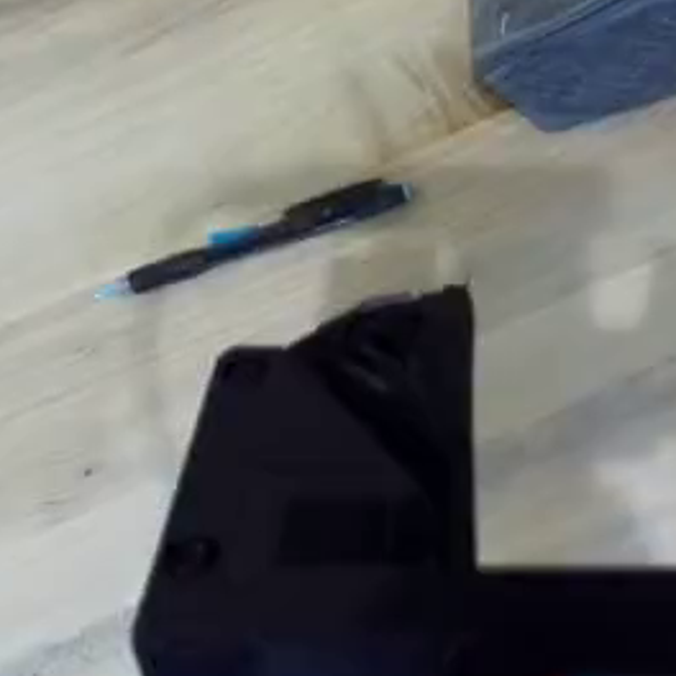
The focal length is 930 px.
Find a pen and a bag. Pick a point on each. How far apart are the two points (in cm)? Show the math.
Pen: pixel (367, 198), depth ≈ 42.1 cm
Bag: pixel (613, 26), depth ≈ 35.9 cm
Difference in the image plane ≈ 12.0 cm
Depth difference = 42.1 − 35.9 = 6.2 cm
Distance = √(difference in the image plane² + depth difference²) = √(12.0² + 6.2²) = 13.5 cm
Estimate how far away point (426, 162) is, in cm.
43.2
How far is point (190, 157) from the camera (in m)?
0.423
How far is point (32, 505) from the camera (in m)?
0.417
